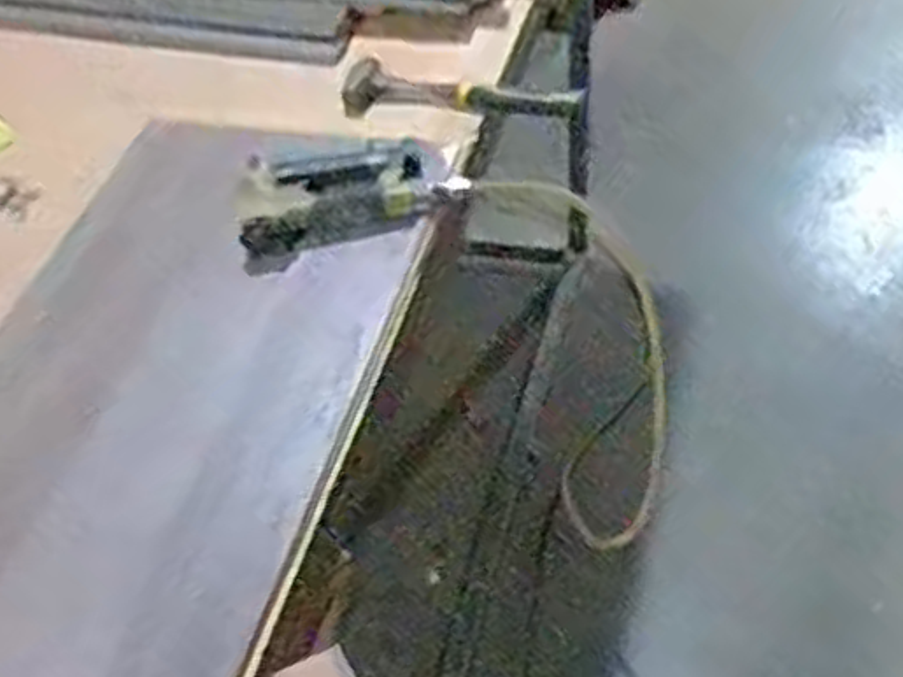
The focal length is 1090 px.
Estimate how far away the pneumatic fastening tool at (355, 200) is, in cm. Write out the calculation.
Edge pixels: (243, 253), (467, 179)
Real size across the view ≈ 23.8 cm
Size in pixels = √((467 − 243)² + (253 − 179)²) = 236 px
Distance = focal length × real size ÷ size in pixels = 1090 × 23.8 ÷ 236 = 109.9 cm
